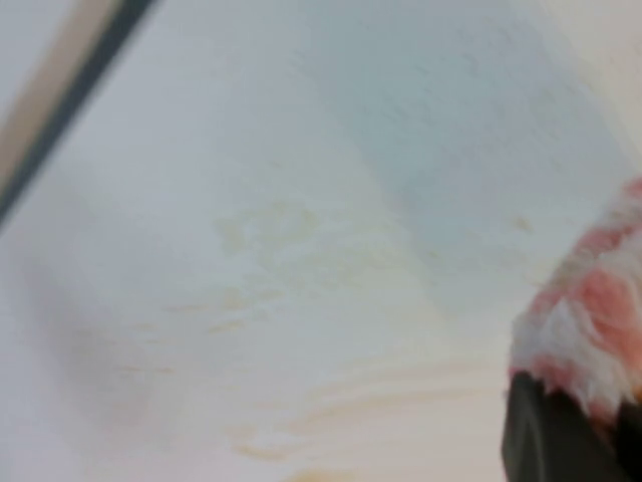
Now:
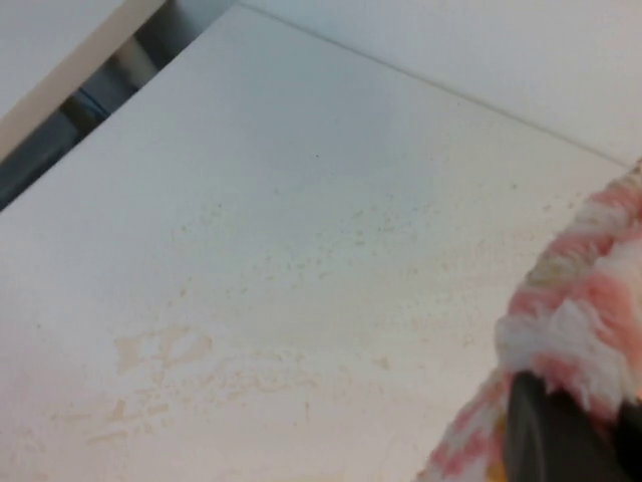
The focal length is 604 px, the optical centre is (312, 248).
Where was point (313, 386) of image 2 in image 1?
[431, 261]
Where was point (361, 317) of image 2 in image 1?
[487, 179]
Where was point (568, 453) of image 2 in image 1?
on the gripper
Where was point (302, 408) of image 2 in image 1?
[419, 286]
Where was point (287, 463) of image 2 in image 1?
[404, 346]
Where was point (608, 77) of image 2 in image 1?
out of view
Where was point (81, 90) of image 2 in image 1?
out of view
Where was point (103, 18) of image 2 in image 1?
out of view
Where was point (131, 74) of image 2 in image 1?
out of view
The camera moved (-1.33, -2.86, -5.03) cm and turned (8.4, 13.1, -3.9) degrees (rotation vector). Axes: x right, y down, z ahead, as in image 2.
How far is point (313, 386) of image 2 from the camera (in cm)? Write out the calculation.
Same point in image 1: (431, 261)
Lens distortion: small
Without the rotation = (431, 261) rotated by (-8.4, -13.1, 3.9) degrees = (288, 353)
Parallax in y = 353 − 386 = -33 px
Pixels from centre = 353 − 248 = 105 px
Depth = (focal length × move down − pixels from centre × move ahead) ÷ parallax = (604 × (-2.86) − 105 × (-5.03)) ÷ (-33) = (-1727.44 − (-528.15)) ÷ (-33) = -1199.29 ÷ (-33) = 36.3 cm
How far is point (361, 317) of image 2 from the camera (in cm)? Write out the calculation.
Same point in image 1: (487, 179)
Lens distortion: small
Without the rotation = (487, 179) rotated by (-8.4, -13.1, 3.9) degrees = (345, 276)
Parallax in y = 276 − 317 = -41 px
Pixels from centre = 276 − 248 = 28 px
Depth = (focal length × move down − pixels from centre × move ahead) ÷ parallax = (604 × (-2.86) − 28 × (-5.03)) ÷ (-41) = (-1727.44 − (-140.84)) ÷ (-41) = -1586.6 ÷ (-41) = 38.7 cm
